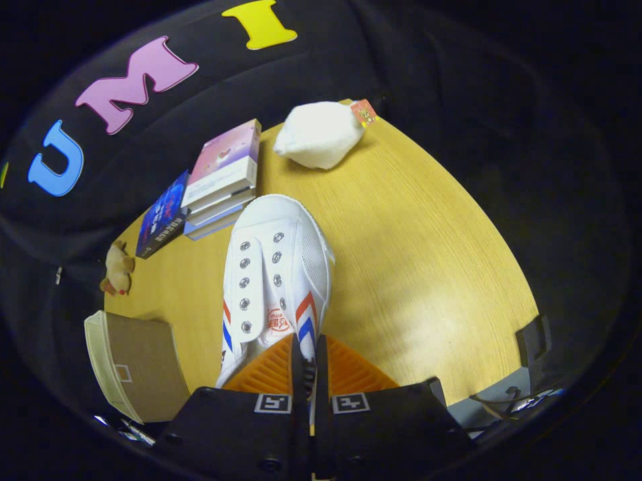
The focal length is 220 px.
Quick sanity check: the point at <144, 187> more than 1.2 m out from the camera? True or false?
false
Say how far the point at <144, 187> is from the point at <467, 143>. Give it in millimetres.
about 1127 mm
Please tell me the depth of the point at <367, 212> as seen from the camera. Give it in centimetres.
about 34.6 cm
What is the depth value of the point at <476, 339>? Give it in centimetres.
about 20.0 cm
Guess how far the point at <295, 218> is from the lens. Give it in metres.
about 0.163 m
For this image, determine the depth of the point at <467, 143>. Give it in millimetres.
about 500 mm
